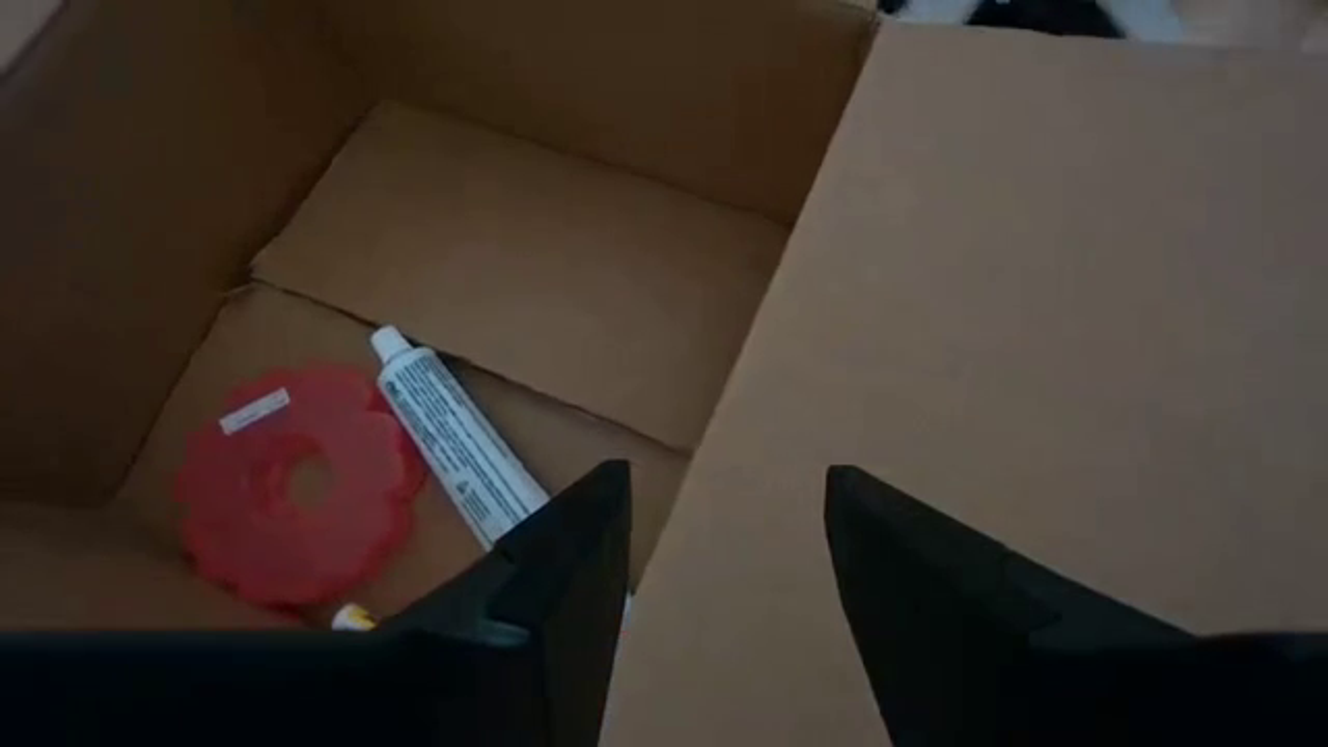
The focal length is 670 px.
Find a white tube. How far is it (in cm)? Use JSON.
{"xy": [447, 434], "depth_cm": 32.8}
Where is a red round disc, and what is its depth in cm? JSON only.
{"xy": [291, 478], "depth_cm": 33.8}
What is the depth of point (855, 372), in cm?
19.2
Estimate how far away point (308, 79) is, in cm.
38.5
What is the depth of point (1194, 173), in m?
0.192
